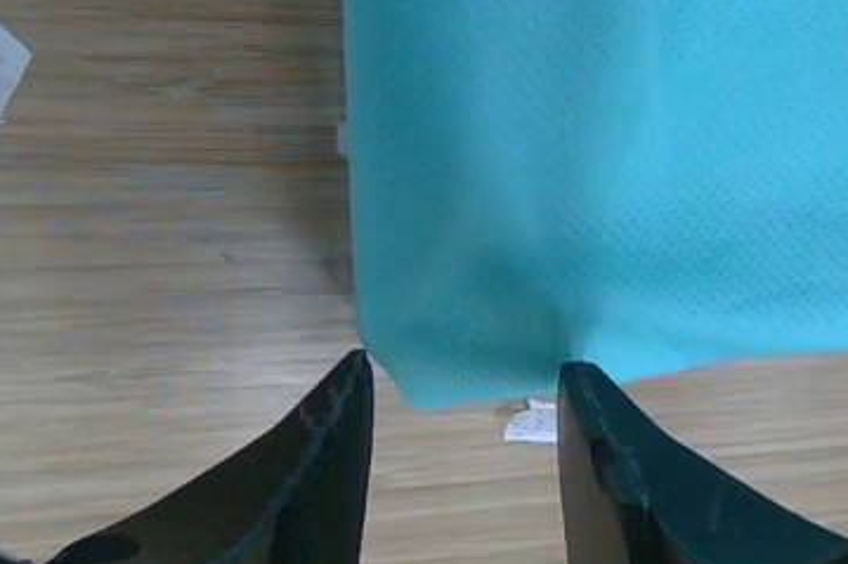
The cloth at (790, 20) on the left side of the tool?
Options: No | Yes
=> No
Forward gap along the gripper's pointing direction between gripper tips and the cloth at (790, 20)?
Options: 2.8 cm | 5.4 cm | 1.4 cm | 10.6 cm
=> 2.8 cm
